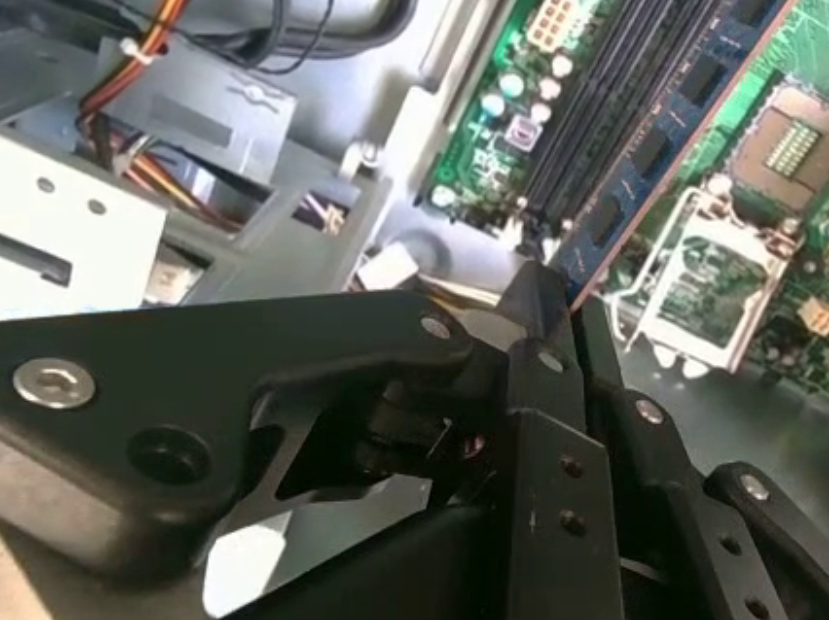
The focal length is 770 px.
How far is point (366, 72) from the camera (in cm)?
29.6
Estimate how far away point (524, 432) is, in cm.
9.4
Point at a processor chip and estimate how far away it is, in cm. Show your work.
Pixel: (802, 138)
Endpoints: (763, 195), (826, 102)
Span in pixels = √((826 − 763)² + (195 − 102)²) = 112 px
Physical span ≈ 4.1 cm
Distance = focal length × physical span / span in pixels = 770 × 4.1 / 112 = 28.2 cm
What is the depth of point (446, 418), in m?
0.11
